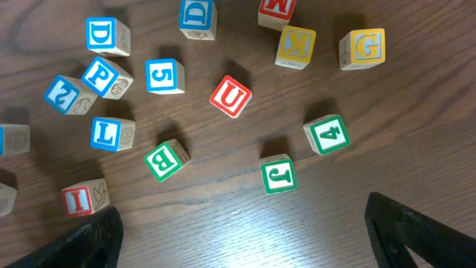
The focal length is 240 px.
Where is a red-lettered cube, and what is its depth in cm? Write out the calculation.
Position in the image: (230, 97)
Endpoints: (217, 87), (244, 106)
Apparent size = sqrt((244 - 217)^2 + (106 - 87)^2) = 33 px
Real size ≈ 3.1 cm
Distance from the camera = focal length * real size / apparent size = 240 * 3.1 / 33 = 22.5 cm
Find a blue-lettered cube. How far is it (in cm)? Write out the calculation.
Position in the image: (106, 78)
Endpoints: (96, 93), (117, 65)
Apparent size = sqrt((117 - 96)^2 + (93 - 65)^2) = 35 px
Real size ≈ 3.5 cm
Distance from the camera = focal length * real size / apparent size = 240 * 3.5 / 35 = 24.0 cm
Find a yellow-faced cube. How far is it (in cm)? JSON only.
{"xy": [362, 44], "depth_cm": 21.6}
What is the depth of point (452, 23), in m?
0.24
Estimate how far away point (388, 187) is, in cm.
25.1
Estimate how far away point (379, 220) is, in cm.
8.6
